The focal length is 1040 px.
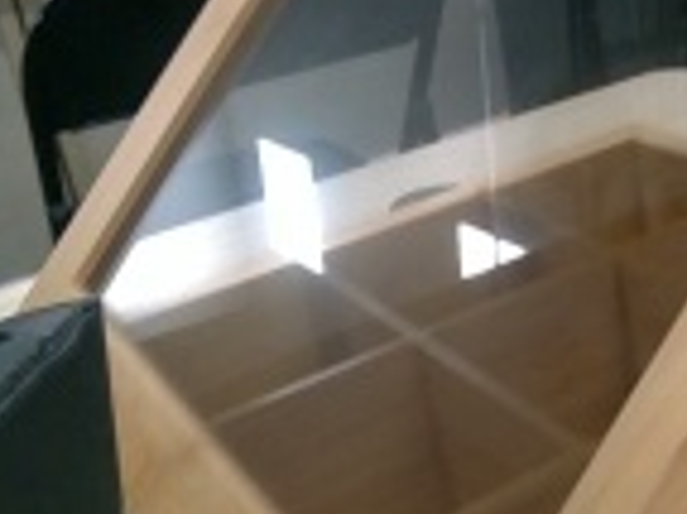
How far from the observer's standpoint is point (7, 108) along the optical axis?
1.567 metres

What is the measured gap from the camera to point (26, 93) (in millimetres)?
966

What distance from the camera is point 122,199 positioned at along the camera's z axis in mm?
281

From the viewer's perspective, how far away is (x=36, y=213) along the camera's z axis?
5.324 feet

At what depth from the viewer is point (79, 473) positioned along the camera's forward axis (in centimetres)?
9.2
